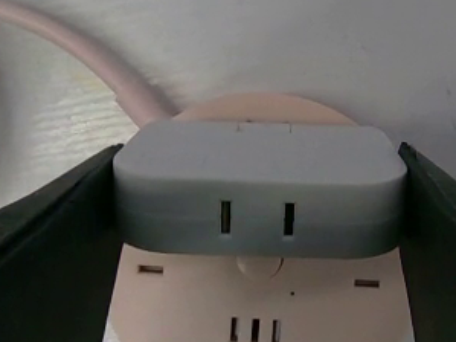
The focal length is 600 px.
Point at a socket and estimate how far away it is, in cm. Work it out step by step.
Position in the image: (255, 338)
Opposite edges: (116, 332), (403, 336)
Apparent size = √((403 − 116)² + (336 − 332)²) = 287 px
True size ≈ 8.6 cm
Distance from the camera = focal length × true size ÷ apparent size = 600 × 8.6 ÷ 287 = 18.0 cm
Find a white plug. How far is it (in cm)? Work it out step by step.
Position in the image: (206, 188)
Opposite edges: (116, 185), (402, 194)
Apparent size = √((402 − 116)² + (194 − 185)²) = 286 px
True size ≈ 6.1 cm
Distance from the camera = focal length × true size ÷ apparent size = 600 × 6.1 ÷ 286 = 12.8 cm
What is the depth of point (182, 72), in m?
0.212
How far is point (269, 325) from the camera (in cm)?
17.9
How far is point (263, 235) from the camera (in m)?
0.130
